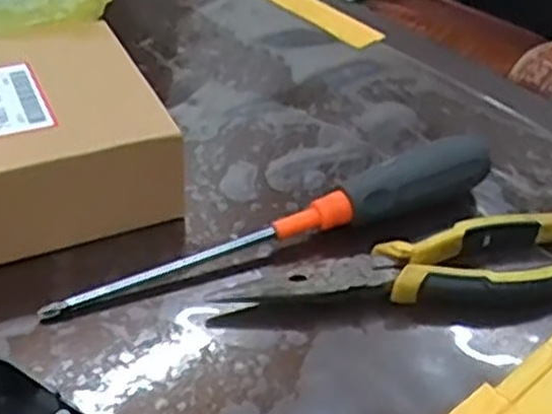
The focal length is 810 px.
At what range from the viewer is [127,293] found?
39.7 cm

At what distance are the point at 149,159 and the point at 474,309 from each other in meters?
0.18

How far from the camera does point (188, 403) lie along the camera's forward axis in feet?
1.15

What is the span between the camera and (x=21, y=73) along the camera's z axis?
451 millimetres

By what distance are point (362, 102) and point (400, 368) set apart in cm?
22.9

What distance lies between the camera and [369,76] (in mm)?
576

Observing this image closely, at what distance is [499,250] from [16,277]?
25.3cm

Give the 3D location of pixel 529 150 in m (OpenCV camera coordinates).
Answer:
(0.159, -0.035, 0.512)

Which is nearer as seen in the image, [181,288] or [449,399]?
[449,399]

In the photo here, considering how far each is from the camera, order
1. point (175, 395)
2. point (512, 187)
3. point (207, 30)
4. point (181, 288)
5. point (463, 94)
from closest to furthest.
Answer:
point (175, 395), point (181, 288), point (512, 187), point (463, 94), point (207, 30)

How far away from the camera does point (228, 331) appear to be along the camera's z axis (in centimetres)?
38.3

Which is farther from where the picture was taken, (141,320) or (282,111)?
(282,111)

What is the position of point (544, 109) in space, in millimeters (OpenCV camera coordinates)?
(179, -65, 544)

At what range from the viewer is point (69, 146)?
399 mm

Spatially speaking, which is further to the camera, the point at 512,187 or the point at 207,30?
the point at 207,30

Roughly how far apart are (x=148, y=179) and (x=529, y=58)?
552 millimetres

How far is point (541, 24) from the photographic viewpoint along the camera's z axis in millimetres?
1465

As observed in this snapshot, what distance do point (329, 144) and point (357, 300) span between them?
0.455 ft

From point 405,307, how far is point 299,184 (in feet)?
0.37

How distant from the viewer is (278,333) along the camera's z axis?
0.38 metres

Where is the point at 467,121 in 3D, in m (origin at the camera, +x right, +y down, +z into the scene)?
(0.124, -0.055, 0.529)

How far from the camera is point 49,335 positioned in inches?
14.75

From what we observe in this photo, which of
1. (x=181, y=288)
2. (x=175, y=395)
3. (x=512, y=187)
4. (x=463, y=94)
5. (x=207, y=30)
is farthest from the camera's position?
(x=207, y=30)
